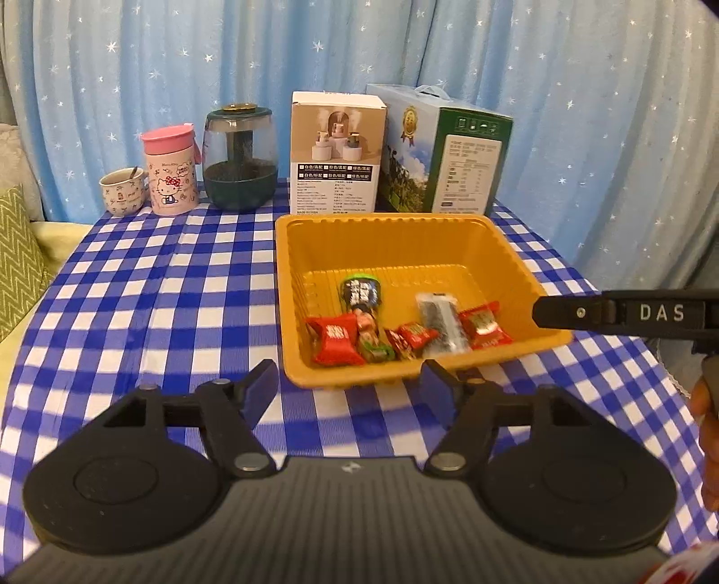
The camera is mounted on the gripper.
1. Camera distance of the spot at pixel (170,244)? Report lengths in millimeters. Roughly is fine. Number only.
429
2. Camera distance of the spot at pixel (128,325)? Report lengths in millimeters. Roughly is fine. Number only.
307
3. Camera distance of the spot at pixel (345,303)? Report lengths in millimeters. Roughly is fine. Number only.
356
